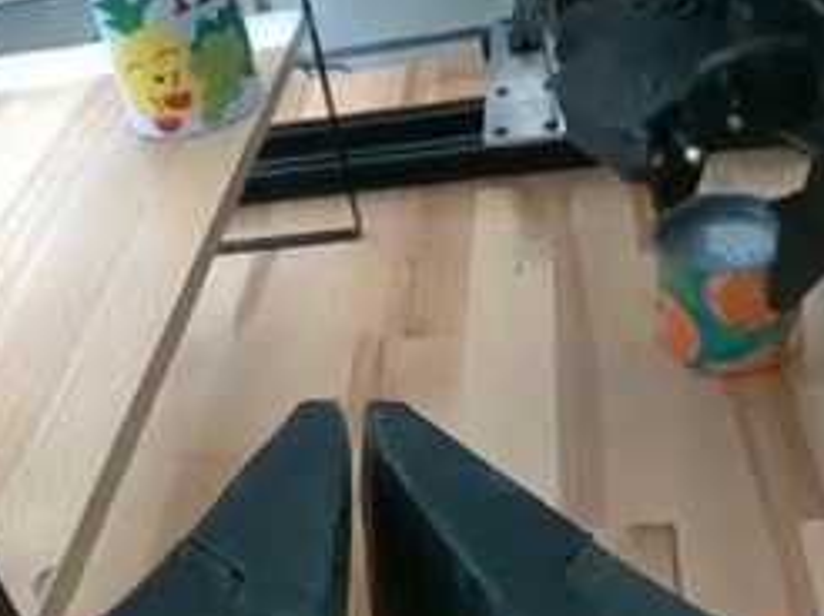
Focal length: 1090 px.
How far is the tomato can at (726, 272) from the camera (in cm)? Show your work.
Physical span ≈ 8.0 cm
Endpoints: (723, 195), (730, 372)
Span in the image = √((730 - 723)² + (372 - 195)²) = 177 px
Depth = focal length · physical span / span in the image = 1090 · 8.0 / 177 = 49.3 cm
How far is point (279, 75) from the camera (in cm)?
51.1
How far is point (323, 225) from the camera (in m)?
0.674
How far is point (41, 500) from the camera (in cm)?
30.4
